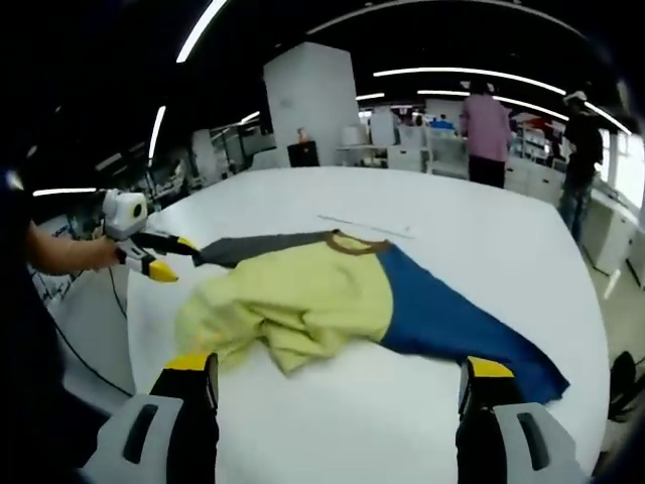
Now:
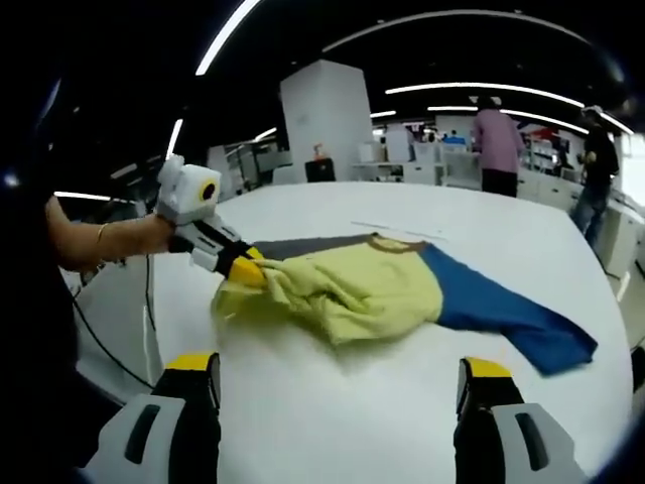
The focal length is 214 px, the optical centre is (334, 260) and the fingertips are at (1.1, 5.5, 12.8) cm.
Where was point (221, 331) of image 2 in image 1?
[183, 342]
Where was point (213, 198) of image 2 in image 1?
[141, 214]
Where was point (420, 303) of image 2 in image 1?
[367, 318]
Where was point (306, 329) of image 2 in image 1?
[253, 343]
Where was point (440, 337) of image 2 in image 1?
[386, 360]
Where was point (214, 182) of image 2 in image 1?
[140, 202]
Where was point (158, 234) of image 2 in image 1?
[108, 248]
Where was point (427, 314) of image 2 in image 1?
[372, 332]
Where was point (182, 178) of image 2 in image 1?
[118, 205]
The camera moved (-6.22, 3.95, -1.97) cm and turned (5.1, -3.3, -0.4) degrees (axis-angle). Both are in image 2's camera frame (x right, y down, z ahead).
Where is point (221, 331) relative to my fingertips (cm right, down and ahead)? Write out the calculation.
In image 1: (183, 342)
Lens distortion: too large to triangulate
Depth ≈ 28.6 cm
Right of the camera ≈ -17.5 cm
Down from the camera ≈ 11.0 cm
Offset = (right, down, depth) - fingertips = (-17.5, 11.0, 28.6) - (1.1, 5.5, 12.8) = (-18.6, 5.5, 15.8) cm
Would closing now pinch that exact spot? no
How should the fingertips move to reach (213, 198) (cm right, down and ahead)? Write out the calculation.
In image 1: (141, 214)
Lens distortion: too large to triangulate
Depth ≈ 23.1 cm
Right of the camera ≈ -15.3 cm
Down from the camera ≈ -7.9 cm
Offset = (right, down, depth) - fingertips = (-15.3, -7.9, 23.1) - (1.1, 5.5, 12.8) = (-16.4, -13.4, 10.3) cm
Would closing now pinch that exact spot? no
